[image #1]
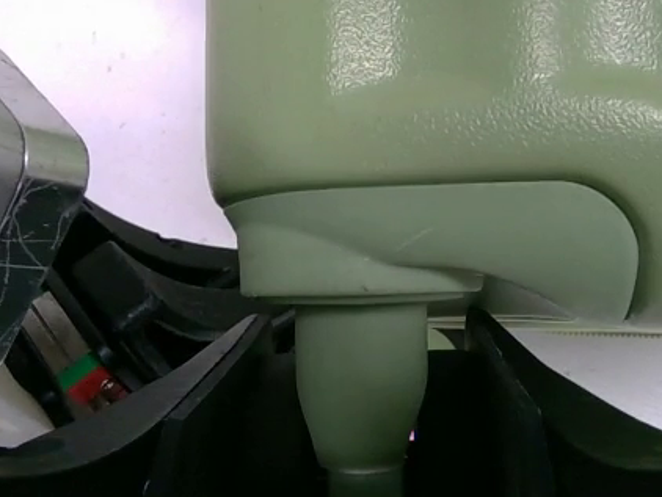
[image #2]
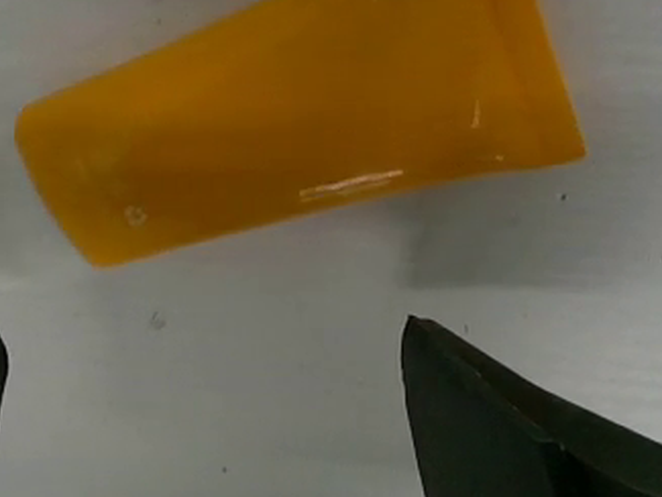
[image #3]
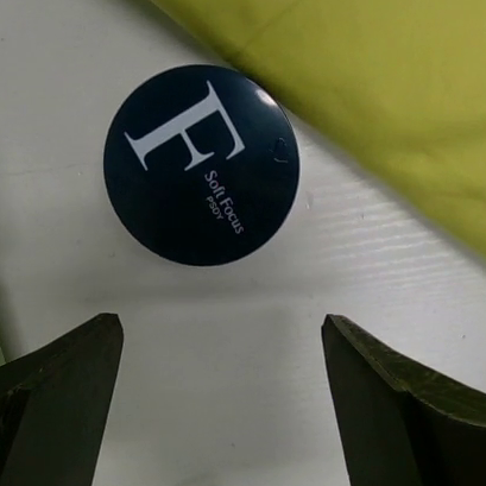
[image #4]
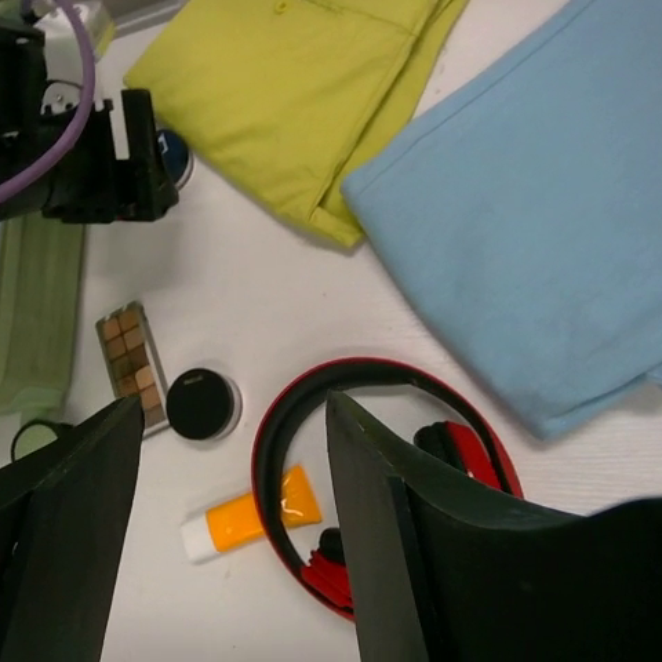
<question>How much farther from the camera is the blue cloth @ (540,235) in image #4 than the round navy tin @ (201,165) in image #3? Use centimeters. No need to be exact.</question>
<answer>23 cm.</answer>
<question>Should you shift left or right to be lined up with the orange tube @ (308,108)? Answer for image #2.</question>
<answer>Right.</answer>
